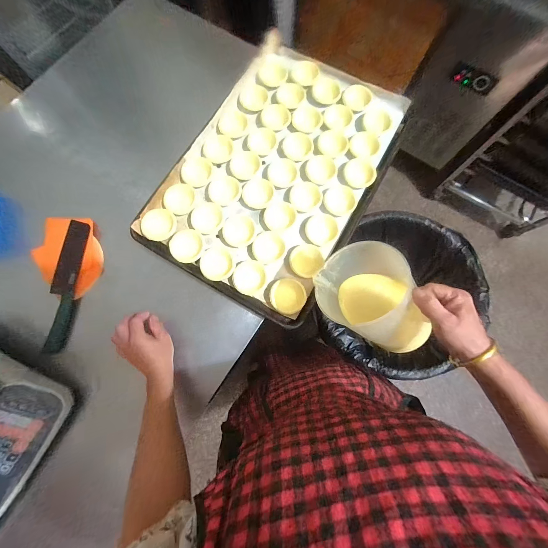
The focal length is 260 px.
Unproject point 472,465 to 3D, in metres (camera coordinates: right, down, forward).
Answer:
(0.150, 0.145, 0.199)

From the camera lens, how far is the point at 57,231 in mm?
539

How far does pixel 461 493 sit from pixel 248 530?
15.0 centimetres

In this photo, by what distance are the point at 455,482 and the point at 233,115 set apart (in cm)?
71.6

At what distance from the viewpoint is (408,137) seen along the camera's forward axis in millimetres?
1419

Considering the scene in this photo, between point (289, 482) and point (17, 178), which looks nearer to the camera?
point (289, 482)

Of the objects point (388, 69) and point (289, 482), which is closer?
point (289, 482)

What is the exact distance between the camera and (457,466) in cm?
19.8

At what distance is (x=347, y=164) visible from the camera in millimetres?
601

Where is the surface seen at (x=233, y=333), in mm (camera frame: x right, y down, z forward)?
(-82, 121, 533)

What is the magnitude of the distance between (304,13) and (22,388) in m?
1.494

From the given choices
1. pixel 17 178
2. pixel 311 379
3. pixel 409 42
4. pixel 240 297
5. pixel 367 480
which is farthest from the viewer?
pixel 409 42

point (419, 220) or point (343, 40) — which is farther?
point (343, 40)

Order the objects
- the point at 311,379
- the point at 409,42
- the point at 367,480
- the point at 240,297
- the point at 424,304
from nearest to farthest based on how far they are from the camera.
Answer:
the point at 367,480, the point at 424,304, the point at 311,379, the point at 240,297, the point at 409,42

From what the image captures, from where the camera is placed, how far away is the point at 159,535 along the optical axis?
23.9 centimetres

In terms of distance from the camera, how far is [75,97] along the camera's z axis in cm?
86.0

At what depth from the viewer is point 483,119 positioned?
107.0 cm

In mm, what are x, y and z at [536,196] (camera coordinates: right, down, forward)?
(1201, -354, 1205)

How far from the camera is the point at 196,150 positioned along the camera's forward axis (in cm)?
58.8

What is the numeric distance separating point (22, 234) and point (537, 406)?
963mm

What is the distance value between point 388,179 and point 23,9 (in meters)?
1.913

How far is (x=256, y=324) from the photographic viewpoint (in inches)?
20.37

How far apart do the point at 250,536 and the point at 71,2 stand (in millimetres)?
2060
